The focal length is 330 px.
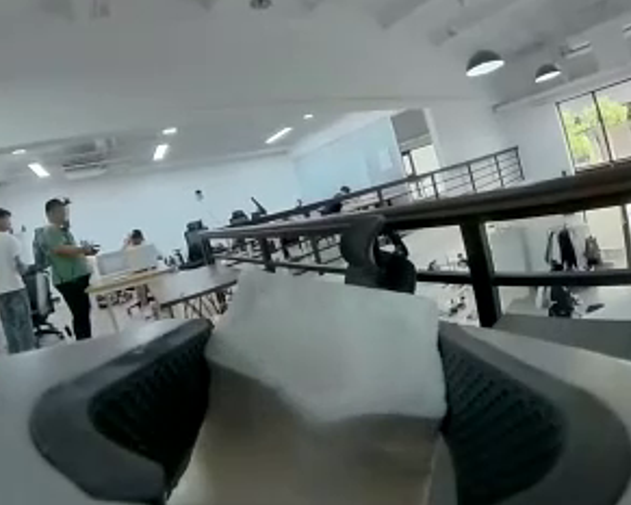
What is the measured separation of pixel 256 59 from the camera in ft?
11.623

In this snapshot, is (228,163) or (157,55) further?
(228,163)

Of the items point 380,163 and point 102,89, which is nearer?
point 102,89

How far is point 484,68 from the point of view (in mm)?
3552

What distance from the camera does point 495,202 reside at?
2.348 feet

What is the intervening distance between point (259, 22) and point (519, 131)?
5.779 metres

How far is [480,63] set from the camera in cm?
349.7

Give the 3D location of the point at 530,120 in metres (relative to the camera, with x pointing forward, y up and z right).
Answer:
(5.798, 2.623, 4.628)

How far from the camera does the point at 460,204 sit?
801 mm

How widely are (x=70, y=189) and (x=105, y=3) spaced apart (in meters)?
4.722

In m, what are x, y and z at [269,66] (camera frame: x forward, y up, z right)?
(3.639, 2.312, -0.599)

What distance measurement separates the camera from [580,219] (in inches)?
263.61

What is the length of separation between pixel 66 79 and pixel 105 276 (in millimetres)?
2083

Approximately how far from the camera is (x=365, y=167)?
5.687 m

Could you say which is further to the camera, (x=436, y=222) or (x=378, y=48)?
(x=378, y=48)

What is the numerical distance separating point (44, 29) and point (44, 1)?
298mm

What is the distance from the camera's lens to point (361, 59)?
169.80 inches
